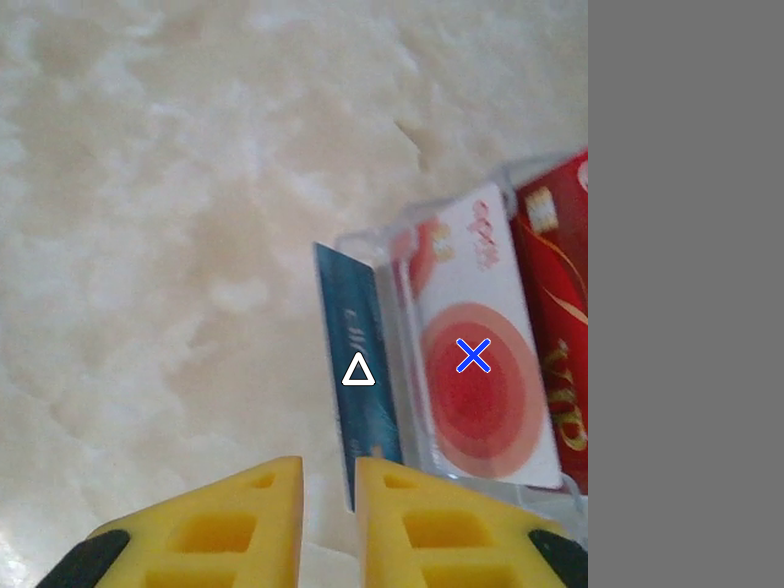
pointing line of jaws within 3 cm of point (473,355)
no
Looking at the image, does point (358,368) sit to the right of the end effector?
yes
